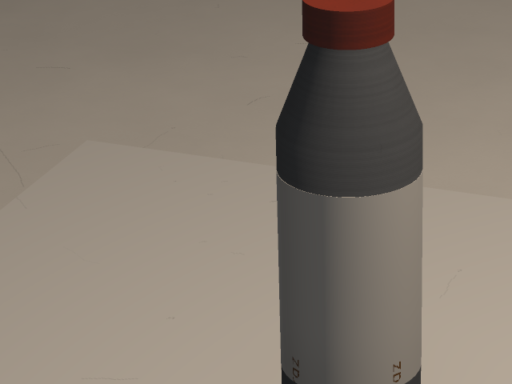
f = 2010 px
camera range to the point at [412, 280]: 68 centimeters.
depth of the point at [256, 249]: 83 centimeters.
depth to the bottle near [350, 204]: 66 centimeters.
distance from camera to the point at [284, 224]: 68 centimeters.
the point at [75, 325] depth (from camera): 77 centimeters.
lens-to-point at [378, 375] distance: 68 centimeters.
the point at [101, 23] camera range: 110 centimeters.
